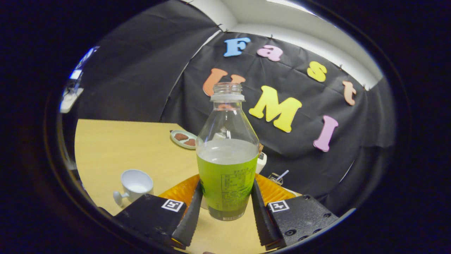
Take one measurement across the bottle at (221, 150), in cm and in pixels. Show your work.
Real span ≈ 5.5 cm
Opposite edges: (196, 147), (257, 155)
Span in the image = √((257 − 196)² + (155 − 147)²) = 62 px
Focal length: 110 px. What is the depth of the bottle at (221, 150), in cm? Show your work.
Depth = focal length × real span / span in the image = 110 × 5.5 / 62 = 9.8 cm
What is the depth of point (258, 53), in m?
0.78
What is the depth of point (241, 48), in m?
0.81
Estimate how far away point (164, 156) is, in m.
0.43
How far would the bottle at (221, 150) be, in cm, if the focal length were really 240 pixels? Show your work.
Depth = focal length × real span / span in the image = 240 × 5.5 / 62 = 21.3 cm
